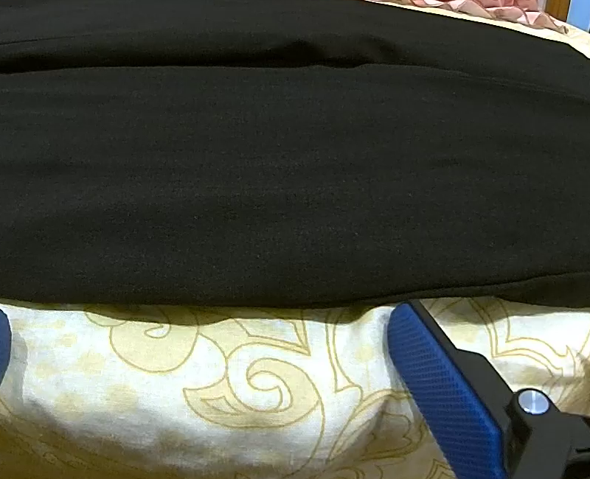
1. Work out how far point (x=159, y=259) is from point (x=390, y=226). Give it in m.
Approximately 0.070 metres.
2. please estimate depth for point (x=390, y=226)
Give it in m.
Estimated at 0.141 metres.
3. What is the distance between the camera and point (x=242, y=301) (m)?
It's roughly 0.119 metres from the lens.
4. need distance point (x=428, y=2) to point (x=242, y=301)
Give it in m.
approx 0.455 metres
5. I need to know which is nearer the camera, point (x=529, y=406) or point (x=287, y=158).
Should be point (x=529, y=406).
